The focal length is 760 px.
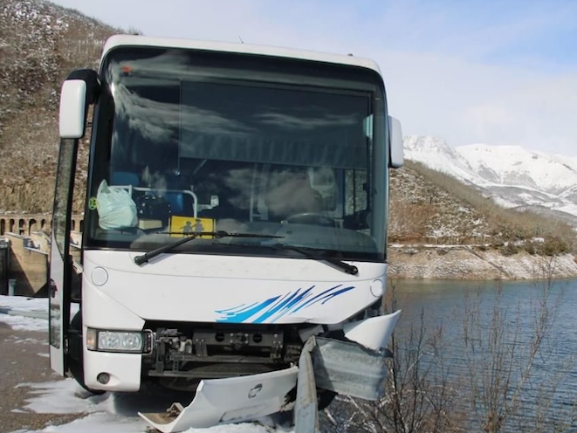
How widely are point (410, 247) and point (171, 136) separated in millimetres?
69978

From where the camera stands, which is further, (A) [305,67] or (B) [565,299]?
(B) [565,299]

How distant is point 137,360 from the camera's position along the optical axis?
21.2ft

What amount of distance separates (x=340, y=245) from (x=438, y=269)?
65.2m

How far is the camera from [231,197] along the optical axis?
267 inches

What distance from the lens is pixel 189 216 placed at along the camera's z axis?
6641mm

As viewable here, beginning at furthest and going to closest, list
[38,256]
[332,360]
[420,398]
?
[38,256] → [420,398] → [332,360]

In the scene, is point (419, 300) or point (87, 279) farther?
point (419, 300)

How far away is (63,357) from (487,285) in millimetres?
58102

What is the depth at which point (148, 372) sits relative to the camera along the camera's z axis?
6.58 m

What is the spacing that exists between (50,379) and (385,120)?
657cm

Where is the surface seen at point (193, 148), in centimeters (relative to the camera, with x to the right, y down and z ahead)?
(-84, -60, 688)

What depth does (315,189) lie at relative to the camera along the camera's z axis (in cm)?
694

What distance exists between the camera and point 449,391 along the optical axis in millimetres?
17800

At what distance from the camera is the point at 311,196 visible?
690cm

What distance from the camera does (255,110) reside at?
23.1 ft

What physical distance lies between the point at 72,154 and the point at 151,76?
1.09m

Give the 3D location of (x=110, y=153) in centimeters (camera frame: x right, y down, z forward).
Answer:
(-154, -55, 679)

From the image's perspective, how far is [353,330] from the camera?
21.8 feet

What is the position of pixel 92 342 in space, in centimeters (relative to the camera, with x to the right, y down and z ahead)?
(-165, 107, 652)

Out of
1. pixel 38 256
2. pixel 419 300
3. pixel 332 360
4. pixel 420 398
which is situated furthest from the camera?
pixel 38 256

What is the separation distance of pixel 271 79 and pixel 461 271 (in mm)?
65126

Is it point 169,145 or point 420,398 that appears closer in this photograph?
point 169,145
